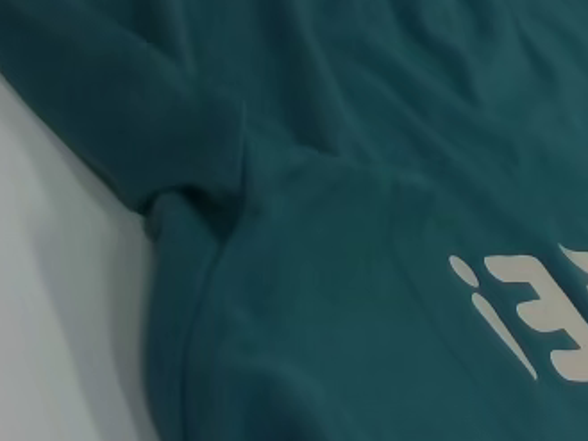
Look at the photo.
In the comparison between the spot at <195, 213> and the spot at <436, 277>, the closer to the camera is the spot at <195, 213>.
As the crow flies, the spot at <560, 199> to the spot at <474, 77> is 7.0 cm.
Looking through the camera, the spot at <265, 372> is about 24.6 cm away.
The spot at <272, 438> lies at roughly 23.8 cm from the camera.
